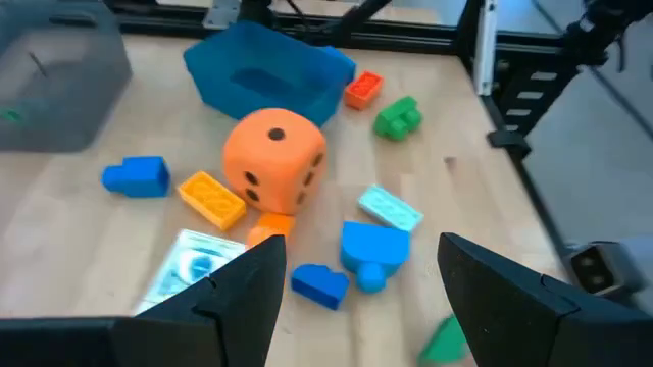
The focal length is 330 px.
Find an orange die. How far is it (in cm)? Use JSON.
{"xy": [273, 161], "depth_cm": 29.4}
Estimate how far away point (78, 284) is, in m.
0.290
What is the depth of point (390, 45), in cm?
57.4
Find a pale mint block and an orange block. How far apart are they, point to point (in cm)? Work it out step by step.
Pale mint block: at (389, 208), depth ~ 35.8 cm
Orange block: at (212, 198), depth ~ 33.4 cm
Offset across the image ~ 18.3 cm
Depth offset = 35.8 - 33.4 = 2.4 cm
Total distance = sqrt(offset across the image**2 + depth offset**2) = sqrt(18.3**2 + 2.4**2) = 18.5 cm
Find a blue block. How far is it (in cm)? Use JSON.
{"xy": [372, 250], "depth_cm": 30.3}
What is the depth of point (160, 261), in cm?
31.0
